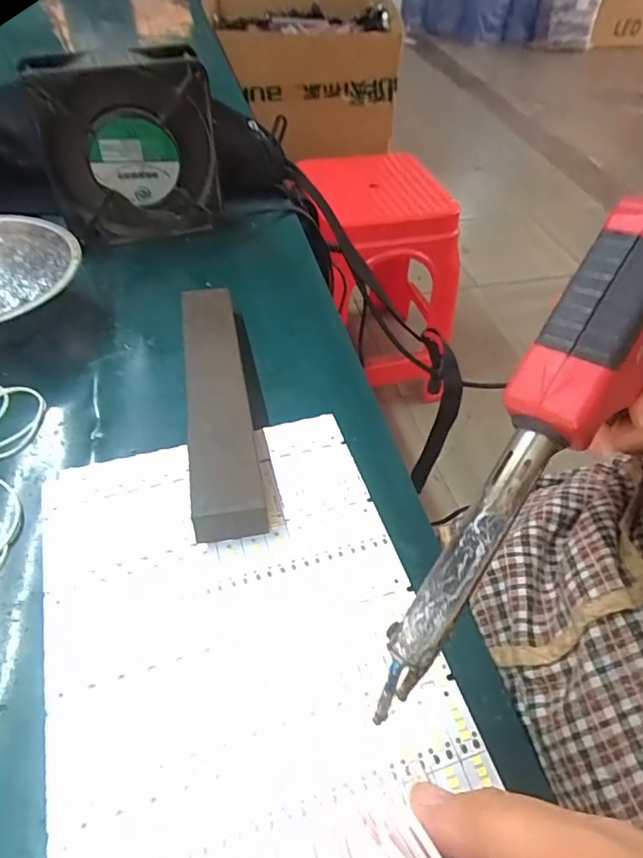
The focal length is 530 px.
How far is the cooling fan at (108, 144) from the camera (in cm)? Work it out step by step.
Opposite edges: (29, 110), (213, 111)
Actual span ≈ 13.2 cm
Apparent span = sqrt((213 - 29)^2 + (111 - 110)^2) = 184 px
Depth = focal length * actual span / apparent span = 530 * 13.2 / 184 = 38.0 cm
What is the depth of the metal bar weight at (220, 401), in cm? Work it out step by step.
Opposite edges: (197, 289), (233, 539)
Actual span ≈ 13.8 cm
Apparent span = sqrt((233 - 197)^2 + (539 - 289)^2) = 253 px
Depth = focal length * actual span / apparent span = 530 * 13.8 / 253 = 28.9 cm
